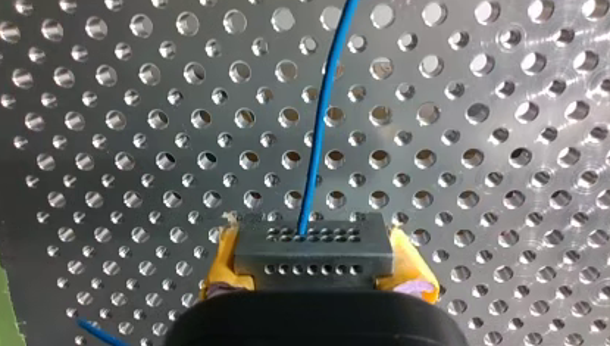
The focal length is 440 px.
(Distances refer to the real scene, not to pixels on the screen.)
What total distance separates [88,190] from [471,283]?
195 mm

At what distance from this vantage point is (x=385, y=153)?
201 mm

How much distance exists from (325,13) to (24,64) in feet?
0.444

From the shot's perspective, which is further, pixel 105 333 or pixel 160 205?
pixel 105 333

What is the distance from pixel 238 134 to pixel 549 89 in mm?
133

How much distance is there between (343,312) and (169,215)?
0.516ft

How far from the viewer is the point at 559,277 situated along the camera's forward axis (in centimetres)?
21.4

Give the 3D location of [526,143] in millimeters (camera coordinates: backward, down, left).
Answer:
(-192, -13, -96)

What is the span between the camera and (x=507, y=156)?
195mm

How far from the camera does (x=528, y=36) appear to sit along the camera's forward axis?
17.6 cm

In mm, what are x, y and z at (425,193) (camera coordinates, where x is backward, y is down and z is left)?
(-206, 10, -56)

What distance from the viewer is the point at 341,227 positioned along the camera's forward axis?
0.450ft

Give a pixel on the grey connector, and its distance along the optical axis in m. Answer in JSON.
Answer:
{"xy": [313, 251], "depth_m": 0.127}

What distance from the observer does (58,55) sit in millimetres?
196

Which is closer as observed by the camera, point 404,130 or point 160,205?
point 404,130

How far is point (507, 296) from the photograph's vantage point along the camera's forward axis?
0.722 feet

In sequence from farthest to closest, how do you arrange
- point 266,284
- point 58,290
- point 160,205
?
point 58,290
point 160,205
point 266,284

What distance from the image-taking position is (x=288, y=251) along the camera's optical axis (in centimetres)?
12.8

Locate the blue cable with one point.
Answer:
(321, 121)
